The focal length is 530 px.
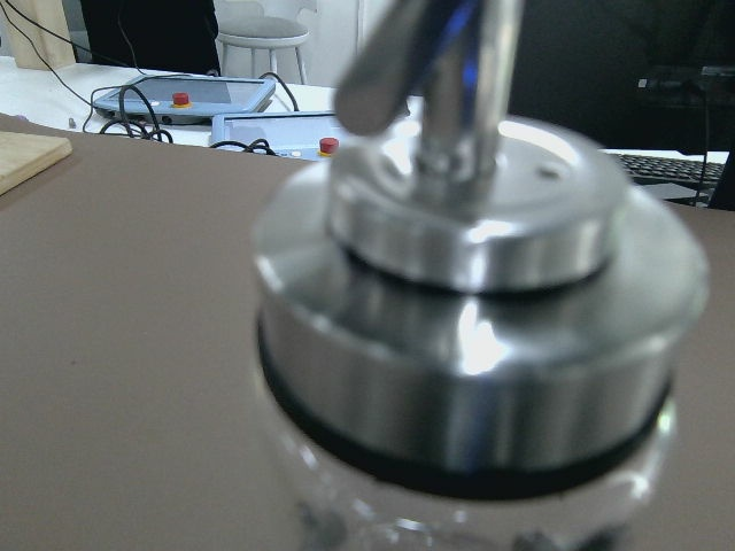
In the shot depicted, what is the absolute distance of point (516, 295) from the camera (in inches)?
11.27

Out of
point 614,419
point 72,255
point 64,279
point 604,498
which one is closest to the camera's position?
point 604,498

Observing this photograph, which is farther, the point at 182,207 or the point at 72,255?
the point at 182,207

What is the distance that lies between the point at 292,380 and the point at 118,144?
448mm

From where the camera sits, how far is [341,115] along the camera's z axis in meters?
0.208

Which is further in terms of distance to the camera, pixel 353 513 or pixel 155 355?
pixel 155 355

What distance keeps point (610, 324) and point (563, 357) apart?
5.8 centimetres

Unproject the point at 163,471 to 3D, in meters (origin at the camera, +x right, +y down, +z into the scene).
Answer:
(-0.098, 0.094, 0.253)

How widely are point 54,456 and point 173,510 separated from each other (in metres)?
0.071

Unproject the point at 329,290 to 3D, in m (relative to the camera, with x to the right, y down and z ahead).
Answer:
(-0.021, 0.009, 0.276)

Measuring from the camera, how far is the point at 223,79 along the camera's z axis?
1.120 meters

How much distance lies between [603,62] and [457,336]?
0.413 meters

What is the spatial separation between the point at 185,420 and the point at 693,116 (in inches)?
22.67

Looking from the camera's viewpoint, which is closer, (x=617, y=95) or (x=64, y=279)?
(x=64, y=279)

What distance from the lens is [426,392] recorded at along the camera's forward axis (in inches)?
9.34

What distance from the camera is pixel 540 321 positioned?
0.904 ft

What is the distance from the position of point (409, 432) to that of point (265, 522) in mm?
75

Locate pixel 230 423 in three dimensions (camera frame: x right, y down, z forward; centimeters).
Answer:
(-7.3, 7.8, 27.9)

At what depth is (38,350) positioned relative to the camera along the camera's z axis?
317 millimetres

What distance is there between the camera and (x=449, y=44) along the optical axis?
0.773ft

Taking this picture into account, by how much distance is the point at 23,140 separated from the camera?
21.61 inches

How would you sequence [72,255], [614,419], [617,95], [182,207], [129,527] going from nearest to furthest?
1. [129,527]
2. [614,419]
3. [72,255]
4. [182,207]
5. [617,95]

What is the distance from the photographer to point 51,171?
20.80 inches
